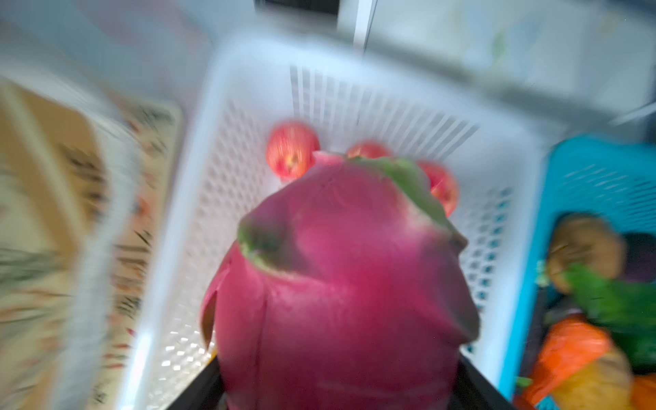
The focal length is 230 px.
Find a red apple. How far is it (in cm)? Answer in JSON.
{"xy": [292, 146], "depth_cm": 21.6}
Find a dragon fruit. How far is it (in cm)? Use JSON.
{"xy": [326, 299], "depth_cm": 6.1}
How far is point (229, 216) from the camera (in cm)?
21.3
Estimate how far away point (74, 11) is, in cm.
27.2
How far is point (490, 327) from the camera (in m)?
0.180
